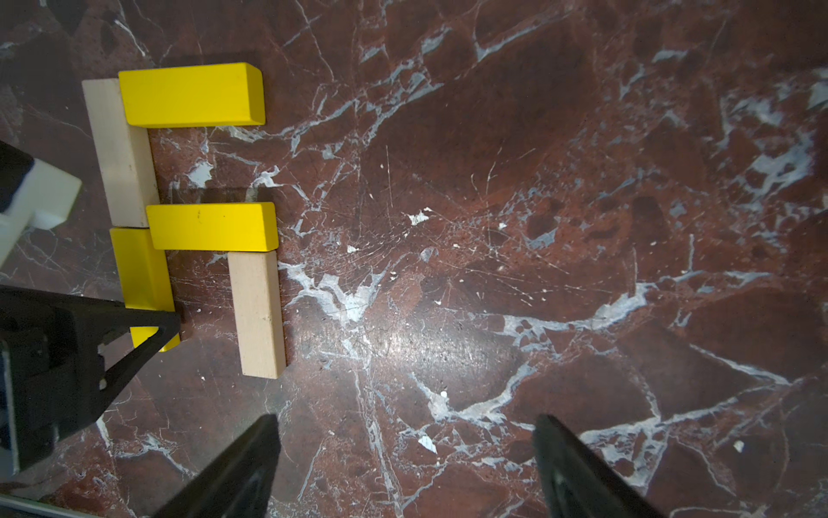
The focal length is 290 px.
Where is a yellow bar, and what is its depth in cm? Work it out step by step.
Position in the image: (222, 227)
Endpoints: (149, 229), (276, 226)
Span in the image = sqrt((276 - 149)^2 + (229 - 226)^2) = 127 px
Physical span ≈ 9.3 cm
Depth = focal length * physical span / span in the image = 290 * 9.3 / 127 = 21.2 cm
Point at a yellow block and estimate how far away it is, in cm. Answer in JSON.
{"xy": [211, 94], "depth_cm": 17.7}
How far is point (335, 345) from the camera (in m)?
0.219
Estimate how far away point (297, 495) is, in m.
0.259
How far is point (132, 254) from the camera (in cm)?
21.2
